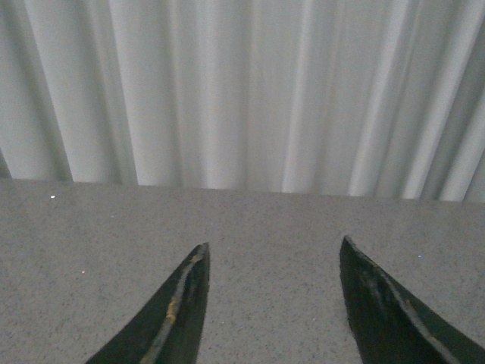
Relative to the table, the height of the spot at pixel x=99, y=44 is 280 mm.
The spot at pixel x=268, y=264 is 0 mm above the table.
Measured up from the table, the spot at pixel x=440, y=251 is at 0 mm.
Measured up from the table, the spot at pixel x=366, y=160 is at 70 mm.
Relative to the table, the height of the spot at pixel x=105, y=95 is 186 mm.
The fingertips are 243 mm off the table.
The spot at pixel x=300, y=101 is 186 mm above the table.
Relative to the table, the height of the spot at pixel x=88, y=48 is 273 mm.
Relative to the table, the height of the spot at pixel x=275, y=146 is 93 mm.
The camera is 309 mm above the table.
